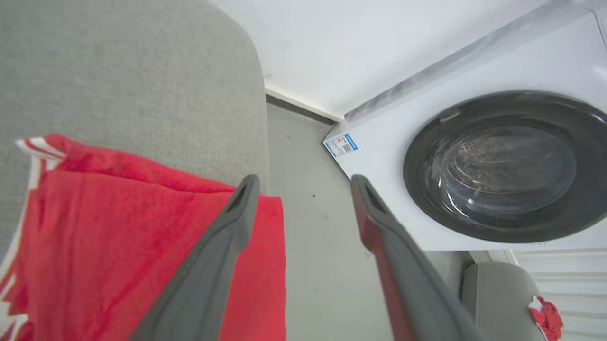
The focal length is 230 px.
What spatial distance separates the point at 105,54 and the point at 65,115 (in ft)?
0.208

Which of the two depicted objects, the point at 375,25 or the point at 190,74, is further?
the point at 375,25

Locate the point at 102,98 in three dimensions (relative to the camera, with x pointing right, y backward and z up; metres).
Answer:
(-0.156, -0.175, 0.055)

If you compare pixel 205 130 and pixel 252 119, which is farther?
pixel 252 119

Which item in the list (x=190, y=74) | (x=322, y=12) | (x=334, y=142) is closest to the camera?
(x=190, y=74)

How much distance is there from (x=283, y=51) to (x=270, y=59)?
47 millimetres

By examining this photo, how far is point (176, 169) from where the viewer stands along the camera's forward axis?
19.4cm

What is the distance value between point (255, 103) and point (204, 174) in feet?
0.388

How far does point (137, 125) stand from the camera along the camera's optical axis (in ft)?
0.617

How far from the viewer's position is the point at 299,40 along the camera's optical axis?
1.929ft

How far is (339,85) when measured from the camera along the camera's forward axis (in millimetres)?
770

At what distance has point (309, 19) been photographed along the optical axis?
0.536 metres

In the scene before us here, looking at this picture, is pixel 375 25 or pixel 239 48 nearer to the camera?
pixel 239 48

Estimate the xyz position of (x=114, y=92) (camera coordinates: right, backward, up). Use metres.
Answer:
(-0.151, -0.183, 0.062)

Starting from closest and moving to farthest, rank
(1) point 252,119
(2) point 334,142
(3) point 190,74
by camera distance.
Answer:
(3) point 190,74
(1) point 252,119
(2) point 334,142

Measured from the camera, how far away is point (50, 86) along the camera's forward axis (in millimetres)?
155

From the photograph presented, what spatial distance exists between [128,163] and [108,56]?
99 mm

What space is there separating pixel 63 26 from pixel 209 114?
0.128 m

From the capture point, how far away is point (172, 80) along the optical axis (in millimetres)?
219

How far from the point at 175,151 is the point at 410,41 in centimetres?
66.1

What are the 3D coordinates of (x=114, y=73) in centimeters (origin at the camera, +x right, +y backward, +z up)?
(-15.5, -18.6, 7.9)

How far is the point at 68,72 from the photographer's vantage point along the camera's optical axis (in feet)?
0.539

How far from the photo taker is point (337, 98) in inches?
32.92
